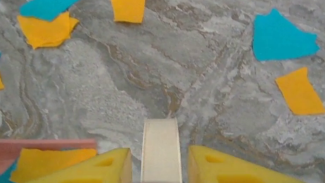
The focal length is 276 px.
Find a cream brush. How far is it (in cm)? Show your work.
Location: (160, 136)
Edges: (142, 152), (180, 152)
Size in the image = 180 - 142 = 38 px
Real size ~ 1.3 cm
Distance = focal length * real size / size in the image = 276 * 1.3 / 38 = 9.4 cm
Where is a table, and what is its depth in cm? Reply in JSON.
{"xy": [211, 63], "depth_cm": 32.7}
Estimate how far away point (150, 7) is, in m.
0.38
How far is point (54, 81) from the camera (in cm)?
32.5
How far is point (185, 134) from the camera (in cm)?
28.2
